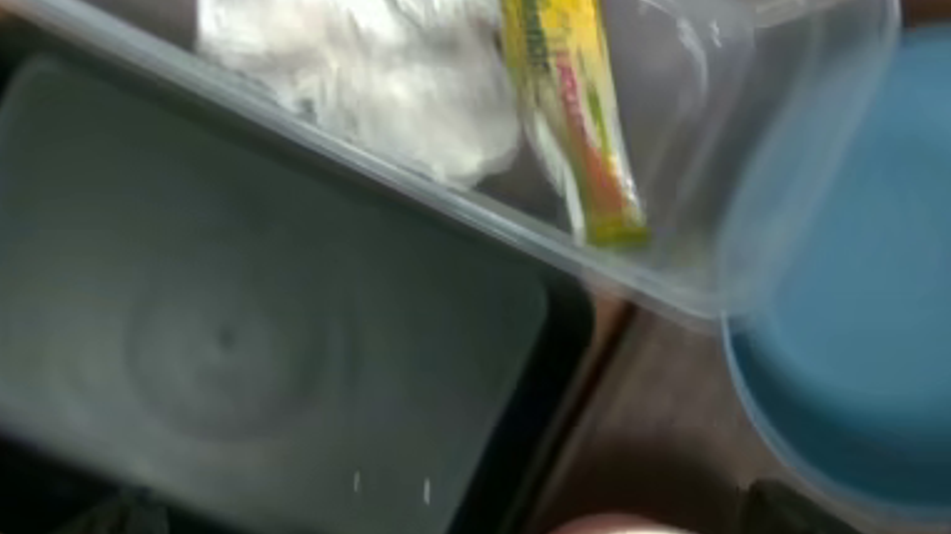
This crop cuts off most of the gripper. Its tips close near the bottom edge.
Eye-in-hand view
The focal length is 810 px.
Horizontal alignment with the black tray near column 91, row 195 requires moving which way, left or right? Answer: left
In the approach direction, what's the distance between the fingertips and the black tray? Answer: approximately 24.4 centimetres
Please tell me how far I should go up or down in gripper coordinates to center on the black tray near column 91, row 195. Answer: 6.2 centimetres down
